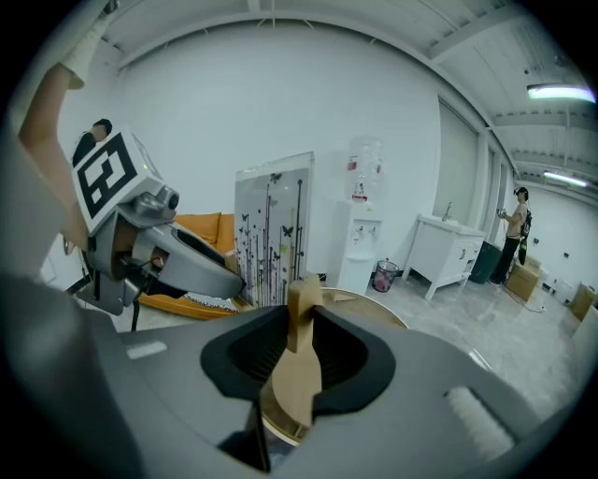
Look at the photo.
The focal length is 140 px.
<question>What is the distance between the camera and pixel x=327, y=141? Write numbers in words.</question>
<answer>One thousand millimetres.</answer>
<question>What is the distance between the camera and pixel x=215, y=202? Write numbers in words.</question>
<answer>One thousand fifty-one millimetres.</answer>
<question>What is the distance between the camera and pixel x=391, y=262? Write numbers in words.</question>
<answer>One thousand three hundred twenty-four millimetres.</answer>
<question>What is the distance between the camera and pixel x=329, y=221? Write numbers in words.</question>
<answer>One thousand two hundred millimetres.</answer>
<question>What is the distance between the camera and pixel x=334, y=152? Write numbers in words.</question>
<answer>One thousand thirty millimetres.</answer>
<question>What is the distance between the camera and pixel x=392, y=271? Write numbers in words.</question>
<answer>One thousand two hundred one millimetres.</answer>
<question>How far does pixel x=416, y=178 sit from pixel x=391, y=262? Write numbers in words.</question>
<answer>Nine hundred eighteen millimetres.</answer>
